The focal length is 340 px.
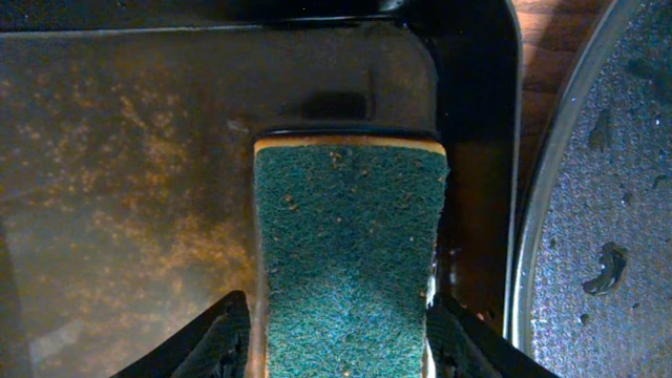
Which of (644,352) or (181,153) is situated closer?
(181,153)

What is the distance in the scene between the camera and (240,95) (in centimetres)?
11.1

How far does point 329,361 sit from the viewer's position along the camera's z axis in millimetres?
94

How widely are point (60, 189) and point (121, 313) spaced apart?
4.8 centimetres

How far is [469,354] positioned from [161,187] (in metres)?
0.10

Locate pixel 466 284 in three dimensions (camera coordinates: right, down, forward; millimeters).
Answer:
(43, 31, 113)

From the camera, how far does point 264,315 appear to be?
92mm

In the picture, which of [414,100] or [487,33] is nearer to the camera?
[487,33]

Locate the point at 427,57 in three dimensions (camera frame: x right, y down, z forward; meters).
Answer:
(0.029, -0.044, 0.112)

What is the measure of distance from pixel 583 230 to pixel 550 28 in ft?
0.25

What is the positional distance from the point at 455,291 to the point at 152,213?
0.355 ft

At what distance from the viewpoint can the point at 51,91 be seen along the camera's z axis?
0.350 feet

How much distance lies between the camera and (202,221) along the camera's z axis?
11.8cm

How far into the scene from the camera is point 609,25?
102mm

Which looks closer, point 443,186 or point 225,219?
point 443,186

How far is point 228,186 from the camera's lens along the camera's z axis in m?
0.12

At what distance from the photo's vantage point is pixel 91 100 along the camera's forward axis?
0.354ft
